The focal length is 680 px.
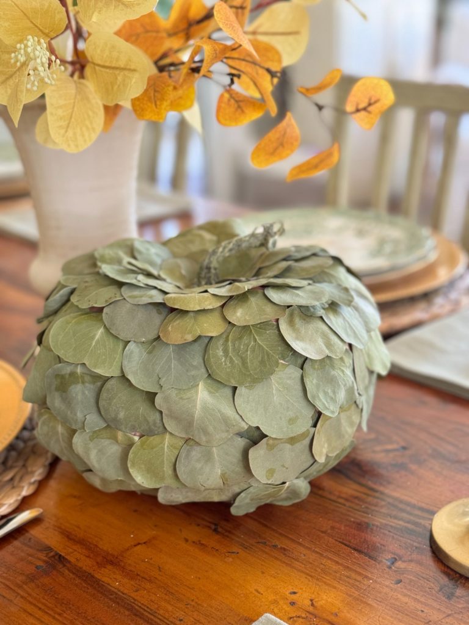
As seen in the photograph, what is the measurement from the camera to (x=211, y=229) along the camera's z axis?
663 mm

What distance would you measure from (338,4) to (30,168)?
2.78m

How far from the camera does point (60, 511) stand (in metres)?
0.57

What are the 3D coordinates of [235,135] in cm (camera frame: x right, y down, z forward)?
(0, -89, 342)

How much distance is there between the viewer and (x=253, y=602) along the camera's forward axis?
1.54ft

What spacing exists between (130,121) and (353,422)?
393mm

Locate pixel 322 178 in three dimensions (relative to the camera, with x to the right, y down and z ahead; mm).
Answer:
(416, -633, 3223)

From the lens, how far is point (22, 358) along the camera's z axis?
826 millimetres

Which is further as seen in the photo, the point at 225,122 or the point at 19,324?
the point at 19,324

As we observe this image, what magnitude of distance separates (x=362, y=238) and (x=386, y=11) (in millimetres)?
2846

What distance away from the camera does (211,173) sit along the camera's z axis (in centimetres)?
352

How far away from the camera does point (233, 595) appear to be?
18.8 inches

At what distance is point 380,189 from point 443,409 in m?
0.90

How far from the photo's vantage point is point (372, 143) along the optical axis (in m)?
3.57

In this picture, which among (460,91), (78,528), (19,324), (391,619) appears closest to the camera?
(391,619)

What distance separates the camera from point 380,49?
3.50 m

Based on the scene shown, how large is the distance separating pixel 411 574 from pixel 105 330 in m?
0.29

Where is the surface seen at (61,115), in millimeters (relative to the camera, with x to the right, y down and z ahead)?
(-139, -159, 548)

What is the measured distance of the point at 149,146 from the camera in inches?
112

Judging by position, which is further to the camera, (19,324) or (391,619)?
(19,324)

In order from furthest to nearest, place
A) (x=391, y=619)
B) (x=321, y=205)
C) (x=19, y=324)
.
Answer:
(x=321, y=205), (x=19, y=324), (x=391, y=619)

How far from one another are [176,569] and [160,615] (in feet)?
0.15

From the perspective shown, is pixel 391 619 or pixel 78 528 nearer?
pixel 391 619
